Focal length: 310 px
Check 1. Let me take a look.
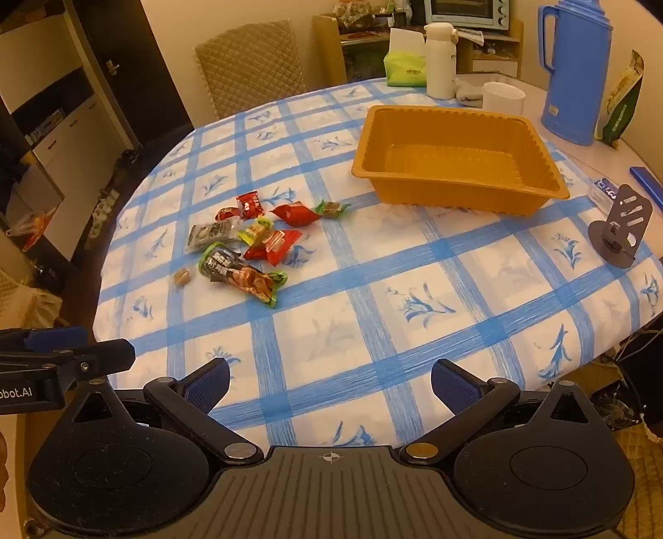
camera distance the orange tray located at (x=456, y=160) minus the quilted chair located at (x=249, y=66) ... -608 mm.
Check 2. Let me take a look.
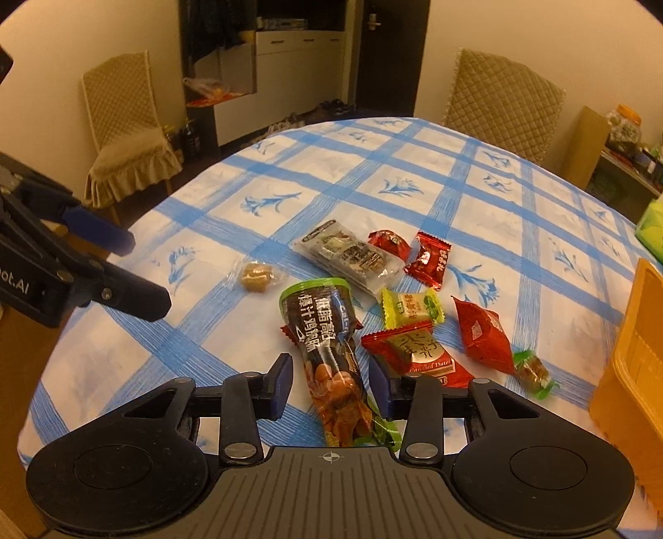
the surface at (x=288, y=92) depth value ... 2167 mm.
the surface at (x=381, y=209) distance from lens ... 320 mm.
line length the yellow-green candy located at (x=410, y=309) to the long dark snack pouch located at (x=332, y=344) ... 85 mm.
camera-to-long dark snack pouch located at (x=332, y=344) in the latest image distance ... 153 mm.
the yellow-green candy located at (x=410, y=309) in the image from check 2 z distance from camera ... 216 mm.
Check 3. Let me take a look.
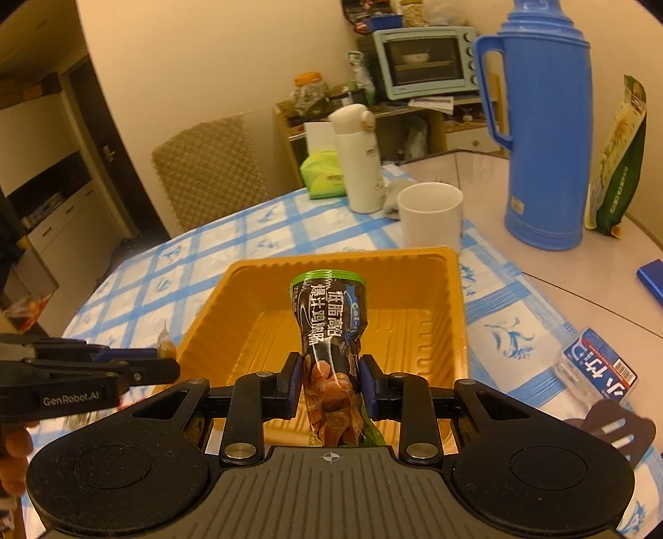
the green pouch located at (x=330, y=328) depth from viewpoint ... 146 mm.
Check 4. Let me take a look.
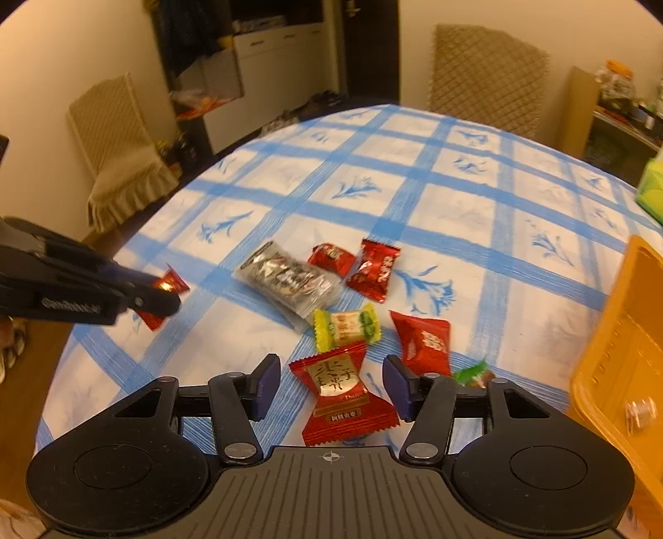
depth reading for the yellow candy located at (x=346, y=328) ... 214 mm.
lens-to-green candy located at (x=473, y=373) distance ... 179 mm.
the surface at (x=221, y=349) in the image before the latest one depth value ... 334 mm.
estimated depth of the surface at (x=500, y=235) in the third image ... 409 mm.
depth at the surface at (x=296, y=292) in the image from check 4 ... 225 mm.
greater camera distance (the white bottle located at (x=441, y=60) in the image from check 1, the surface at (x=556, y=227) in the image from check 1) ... The white bottle located at (x=441, y=60) in the image from check 1.
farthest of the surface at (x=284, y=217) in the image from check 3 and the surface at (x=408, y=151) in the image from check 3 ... The surface at (x=408, y=151) in the image from check 3.
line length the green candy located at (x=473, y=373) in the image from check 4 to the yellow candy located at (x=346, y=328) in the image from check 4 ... 92 mm.
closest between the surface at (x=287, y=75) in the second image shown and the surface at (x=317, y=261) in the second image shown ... The surface at (x=317, y=261) in the second image shown.
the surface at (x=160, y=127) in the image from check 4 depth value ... 1703 mm.
